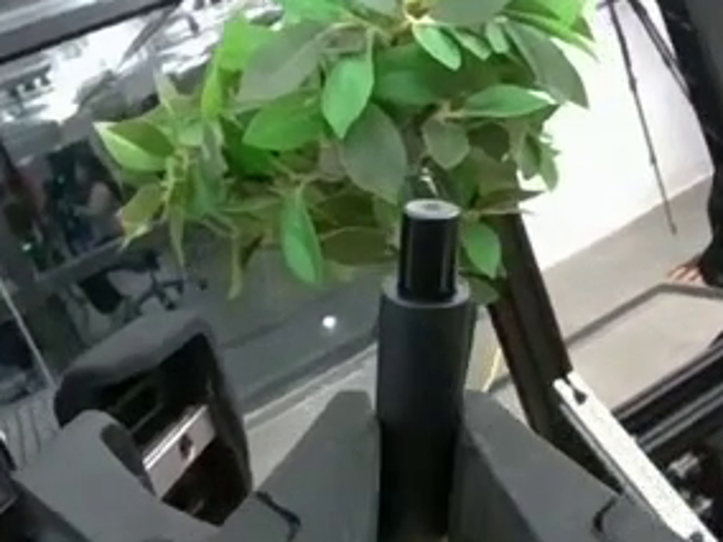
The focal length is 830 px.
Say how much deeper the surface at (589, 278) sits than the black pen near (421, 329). About 3.50 m
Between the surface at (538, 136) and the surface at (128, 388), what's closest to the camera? The surface at (128, 388)
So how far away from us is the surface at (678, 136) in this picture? About 4.02 m
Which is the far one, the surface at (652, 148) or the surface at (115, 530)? The surface at (652, 148)
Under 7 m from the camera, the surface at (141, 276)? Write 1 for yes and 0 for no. 1
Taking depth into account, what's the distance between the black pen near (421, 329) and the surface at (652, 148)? About 4.16 m
